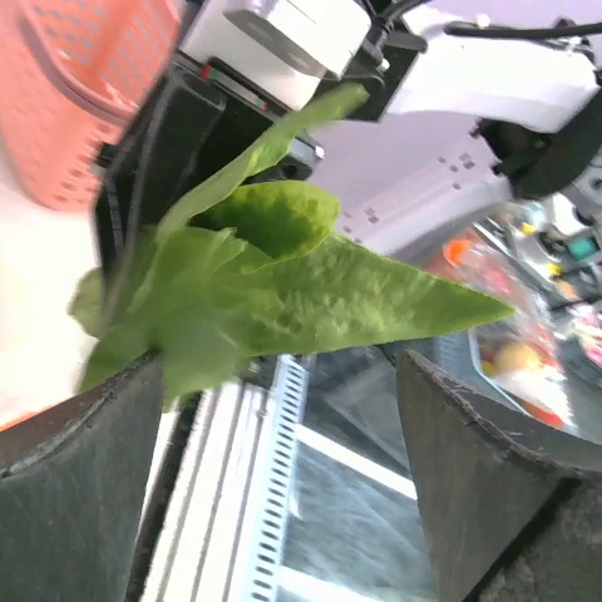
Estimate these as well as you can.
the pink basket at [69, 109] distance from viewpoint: 16.4 inches.
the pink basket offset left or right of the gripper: Left: 7.2 inches.
